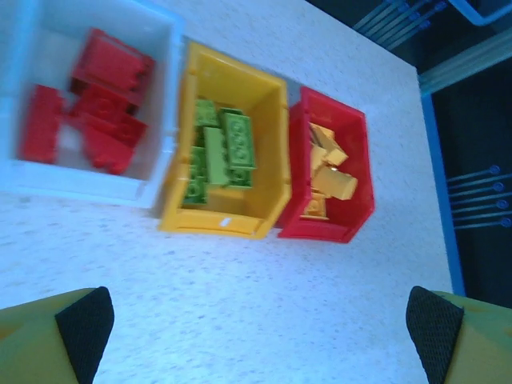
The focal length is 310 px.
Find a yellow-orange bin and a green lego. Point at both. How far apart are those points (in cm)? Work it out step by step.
Yellow-orange bin: at (257, 86), depth ~ 35.2 cm
Green lego: at (237, 130), depth ~ 35.9 cm
Gap in the image plane ~ 5.4 cm
Depth gap = 35.9 - 35.2 = 0.7 cm
Distance = sqrt(gap in the image plane**2 + depth gap**2) = sqrt(5.4**2 + 0.7**2) = 5.4 cm
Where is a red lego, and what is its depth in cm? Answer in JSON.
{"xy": [45, 108], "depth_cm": 25.5}
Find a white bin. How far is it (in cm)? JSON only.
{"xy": [49, 42], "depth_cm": 29.2}
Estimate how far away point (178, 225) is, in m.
0.297
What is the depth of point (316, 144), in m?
0.389
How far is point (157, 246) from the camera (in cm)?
31.5
